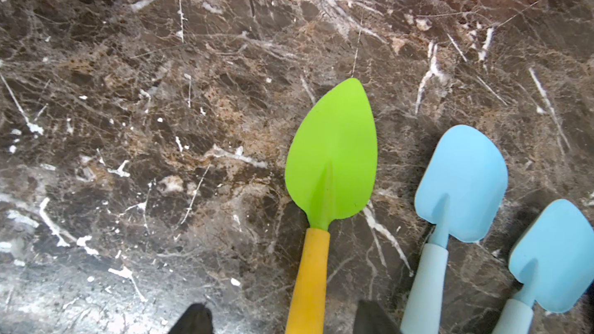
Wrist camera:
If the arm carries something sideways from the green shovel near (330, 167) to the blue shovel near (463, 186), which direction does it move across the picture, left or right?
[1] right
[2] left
[1] right
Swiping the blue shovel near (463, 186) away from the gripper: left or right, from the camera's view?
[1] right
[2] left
[1] right
